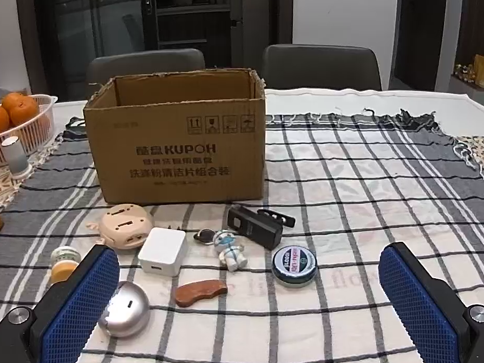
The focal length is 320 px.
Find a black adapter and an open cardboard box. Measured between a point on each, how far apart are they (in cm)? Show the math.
Black adapter: at (256, 224), depth ≈ 37.2 cm
Open cardboard box: at (181, 140), depth ≈ 38.7 cm
Difference in the image plane ≈ 13.6 cm
Depth difference = 38.7 - 37.2 = 1.5 cm
Total distance = √(difference in the image plane² + depth difference²) = √(13.6² + 1.5²) = 13.7 cm
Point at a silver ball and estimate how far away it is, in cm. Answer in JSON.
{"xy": [126, 309], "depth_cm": 26.3}
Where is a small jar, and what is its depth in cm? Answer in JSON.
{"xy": [65, 262], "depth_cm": 29.2}
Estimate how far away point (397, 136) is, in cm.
62.5
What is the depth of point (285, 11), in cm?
152.1
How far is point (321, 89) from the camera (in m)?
0.869
